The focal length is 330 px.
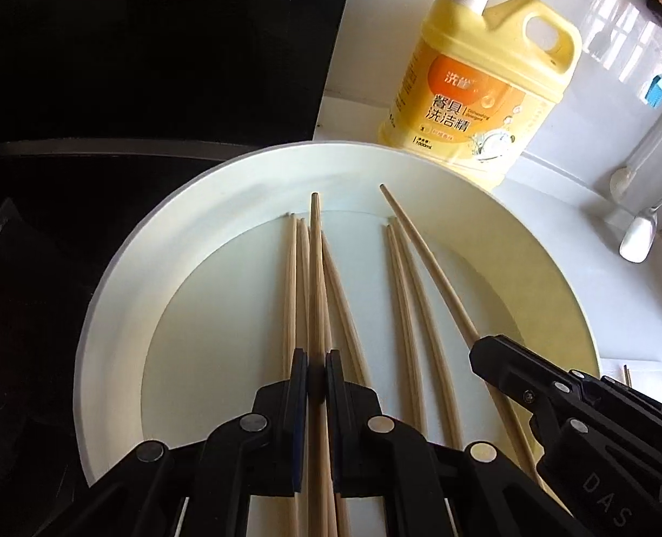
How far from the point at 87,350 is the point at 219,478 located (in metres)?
0.087

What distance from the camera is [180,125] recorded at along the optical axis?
0.259m

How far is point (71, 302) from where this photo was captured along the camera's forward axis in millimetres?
143

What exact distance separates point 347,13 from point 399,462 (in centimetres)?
33.3

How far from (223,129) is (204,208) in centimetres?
13.2

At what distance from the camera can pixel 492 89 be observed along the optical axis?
8.38 inches

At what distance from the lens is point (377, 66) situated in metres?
0.291

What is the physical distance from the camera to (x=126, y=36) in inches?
6.96

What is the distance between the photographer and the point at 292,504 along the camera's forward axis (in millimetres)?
135

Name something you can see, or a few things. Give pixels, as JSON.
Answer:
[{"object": "single chopstick", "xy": [316, 261]}]

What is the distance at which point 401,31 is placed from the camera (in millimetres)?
255

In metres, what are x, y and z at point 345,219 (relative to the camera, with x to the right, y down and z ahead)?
(0.011, -0.036, 0.238)

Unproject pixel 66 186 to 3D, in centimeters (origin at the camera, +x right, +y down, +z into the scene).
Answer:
(-24.8, -8.0, 23.3)

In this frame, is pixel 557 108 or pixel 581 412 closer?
pixel 581 412

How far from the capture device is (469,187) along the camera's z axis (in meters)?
0.214

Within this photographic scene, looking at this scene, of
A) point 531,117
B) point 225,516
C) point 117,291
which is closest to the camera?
point 225,516

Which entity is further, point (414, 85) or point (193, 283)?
point (414, 85)

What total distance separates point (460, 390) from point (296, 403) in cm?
14.5
